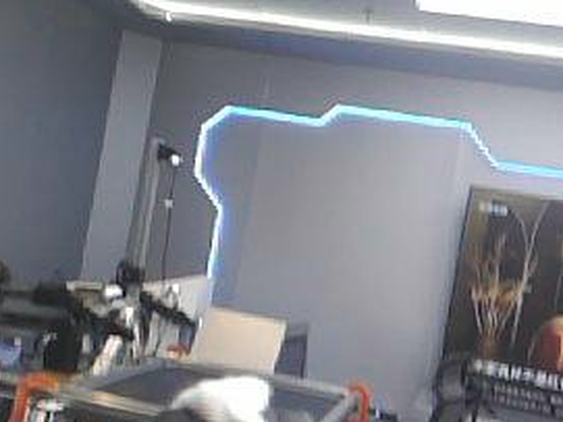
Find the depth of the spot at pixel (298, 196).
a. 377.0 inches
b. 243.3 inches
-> b
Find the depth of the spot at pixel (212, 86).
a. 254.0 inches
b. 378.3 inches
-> a
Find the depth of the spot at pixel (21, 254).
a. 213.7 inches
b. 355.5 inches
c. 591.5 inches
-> a
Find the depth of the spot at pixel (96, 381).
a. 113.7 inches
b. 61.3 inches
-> a
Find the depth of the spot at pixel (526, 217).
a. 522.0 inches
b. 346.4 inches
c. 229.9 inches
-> c
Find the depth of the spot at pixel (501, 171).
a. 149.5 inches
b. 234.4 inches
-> b
